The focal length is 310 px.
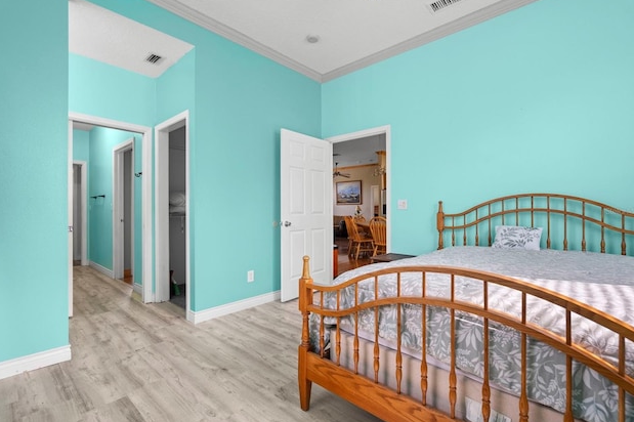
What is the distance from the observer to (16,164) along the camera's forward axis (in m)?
2.05

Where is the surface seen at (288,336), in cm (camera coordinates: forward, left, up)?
(262, 24, -106)

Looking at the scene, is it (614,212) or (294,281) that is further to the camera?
(294,281)

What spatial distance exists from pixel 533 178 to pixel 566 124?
1.57ft

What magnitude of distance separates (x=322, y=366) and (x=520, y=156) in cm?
247

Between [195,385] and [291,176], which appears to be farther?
[291,176]

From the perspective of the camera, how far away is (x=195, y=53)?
9.73 feet

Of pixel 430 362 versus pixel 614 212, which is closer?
pixel 430 362

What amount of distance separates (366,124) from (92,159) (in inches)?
188

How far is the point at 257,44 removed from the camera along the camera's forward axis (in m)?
3.40

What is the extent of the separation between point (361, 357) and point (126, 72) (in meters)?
3.77

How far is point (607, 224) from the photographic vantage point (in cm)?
233

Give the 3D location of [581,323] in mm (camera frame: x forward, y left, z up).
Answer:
(914, -773, -328)

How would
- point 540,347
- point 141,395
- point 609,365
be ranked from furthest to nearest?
point 141,395
point 540,347
point 609,365

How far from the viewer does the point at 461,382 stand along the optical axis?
1136mm

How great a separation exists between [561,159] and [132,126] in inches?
165

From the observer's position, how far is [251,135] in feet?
11.2

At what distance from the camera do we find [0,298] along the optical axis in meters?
1.98

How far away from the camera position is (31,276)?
2.10m

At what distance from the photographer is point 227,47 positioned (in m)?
3.22

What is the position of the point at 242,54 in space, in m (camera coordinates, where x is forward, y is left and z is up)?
(3.36, 0.81, 1.70)

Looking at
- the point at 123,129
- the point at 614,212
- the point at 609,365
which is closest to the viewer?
the point at 609,365

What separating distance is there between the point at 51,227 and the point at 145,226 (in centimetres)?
135
